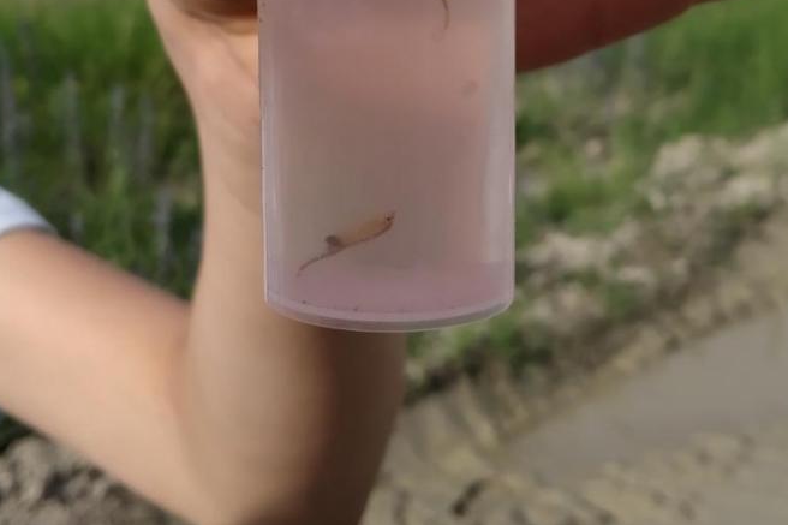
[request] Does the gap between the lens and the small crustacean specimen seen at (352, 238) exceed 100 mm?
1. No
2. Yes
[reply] 2
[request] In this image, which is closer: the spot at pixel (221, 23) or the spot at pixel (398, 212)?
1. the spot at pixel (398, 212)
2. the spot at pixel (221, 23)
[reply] 1
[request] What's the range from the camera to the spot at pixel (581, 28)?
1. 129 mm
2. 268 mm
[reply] 2
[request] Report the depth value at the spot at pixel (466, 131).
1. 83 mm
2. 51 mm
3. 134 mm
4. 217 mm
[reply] 4
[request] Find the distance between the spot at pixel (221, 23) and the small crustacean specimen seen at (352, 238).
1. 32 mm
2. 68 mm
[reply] 2
